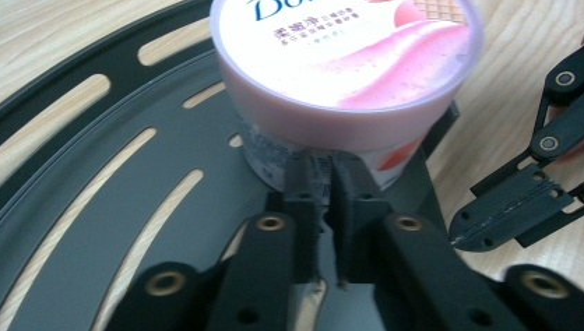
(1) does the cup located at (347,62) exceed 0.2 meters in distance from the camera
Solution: No
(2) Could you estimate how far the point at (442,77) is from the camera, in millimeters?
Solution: About 93 millimeters.
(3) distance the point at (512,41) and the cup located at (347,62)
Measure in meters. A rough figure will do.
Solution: I'd say 0.19 meters.
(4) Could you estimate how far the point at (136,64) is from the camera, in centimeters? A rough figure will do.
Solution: Roughly 17 centimeters from the viewpoint.
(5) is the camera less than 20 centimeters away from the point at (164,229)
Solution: Yes
